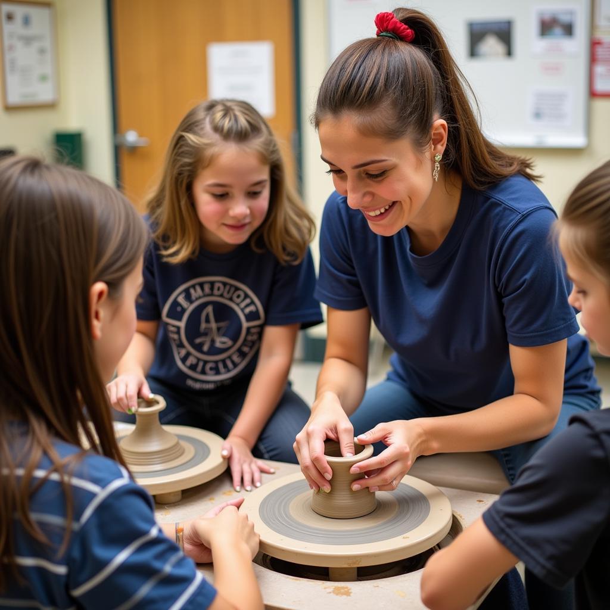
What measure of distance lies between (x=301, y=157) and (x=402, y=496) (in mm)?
3050

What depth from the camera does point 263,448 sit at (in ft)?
6.26

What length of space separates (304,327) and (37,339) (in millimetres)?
1157

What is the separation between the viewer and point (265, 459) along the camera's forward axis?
188 centimetres

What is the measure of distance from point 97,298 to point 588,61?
3.23 metres

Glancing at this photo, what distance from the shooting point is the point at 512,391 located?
5.82ft

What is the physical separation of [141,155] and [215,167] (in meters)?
2.99

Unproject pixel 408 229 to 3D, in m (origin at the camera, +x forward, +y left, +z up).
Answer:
(1.72, -0.23, 0.17)

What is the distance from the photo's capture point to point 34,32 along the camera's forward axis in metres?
4.58

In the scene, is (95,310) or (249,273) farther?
(249,273)

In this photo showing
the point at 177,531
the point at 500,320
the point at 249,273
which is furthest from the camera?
the point at 249,273

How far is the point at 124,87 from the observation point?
470 cm

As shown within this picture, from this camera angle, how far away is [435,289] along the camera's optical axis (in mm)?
1671

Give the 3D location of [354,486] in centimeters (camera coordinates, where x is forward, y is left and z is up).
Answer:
(130, -8, -30)

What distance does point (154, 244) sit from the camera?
204 cm

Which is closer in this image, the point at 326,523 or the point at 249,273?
the point at 326,523

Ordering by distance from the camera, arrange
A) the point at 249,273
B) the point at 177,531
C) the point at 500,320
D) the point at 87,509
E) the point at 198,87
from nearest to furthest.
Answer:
1. the point at 87,509
2. the point at 177,531
3. the point at 500,320
4. the point at 249,273
5. the point at 198,87

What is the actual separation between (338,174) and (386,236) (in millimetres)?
260

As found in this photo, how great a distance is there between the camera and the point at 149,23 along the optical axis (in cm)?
452

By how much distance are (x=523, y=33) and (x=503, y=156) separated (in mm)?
2319

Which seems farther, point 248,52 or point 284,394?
point 248,52

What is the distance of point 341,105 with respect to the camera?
1453 mm

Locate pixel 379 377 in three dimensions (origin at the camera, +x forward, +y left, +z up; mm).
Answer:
(4023, -388, -379)
